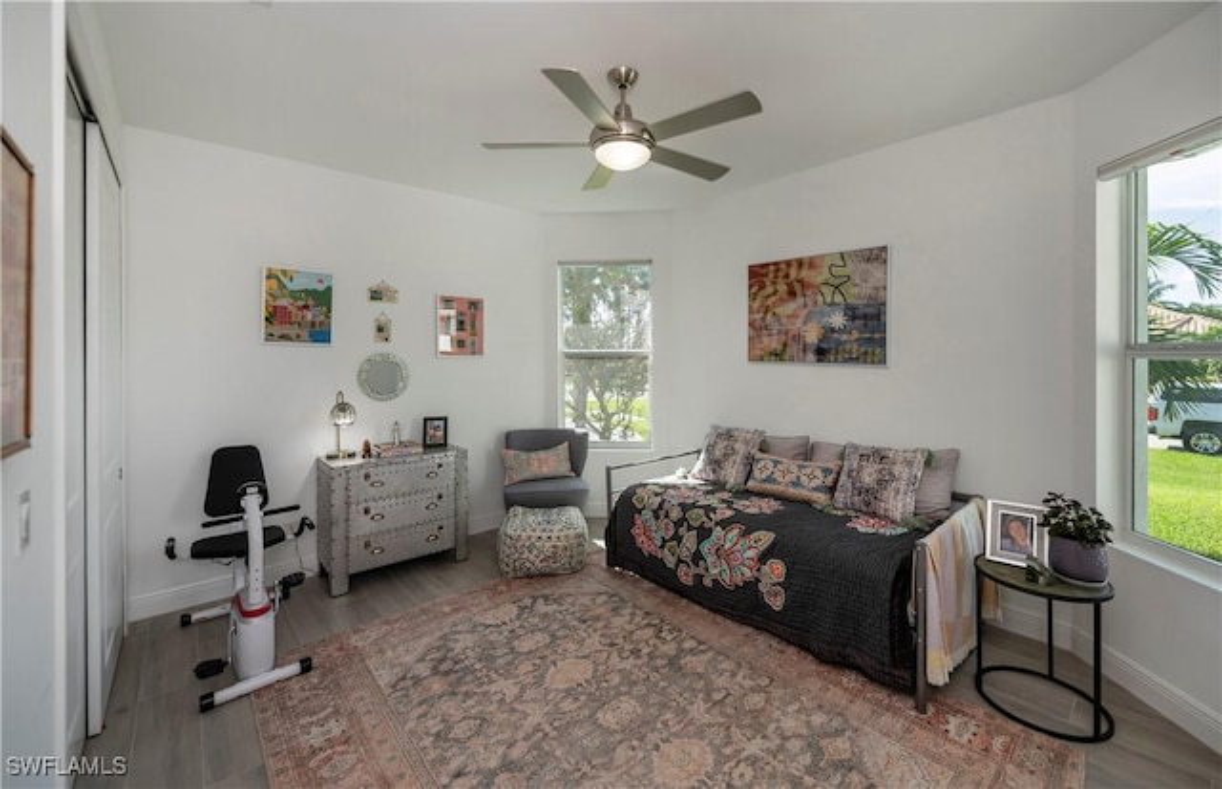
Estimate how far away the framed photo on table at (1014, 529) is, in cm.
229.1
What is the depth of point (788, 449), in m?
3.646
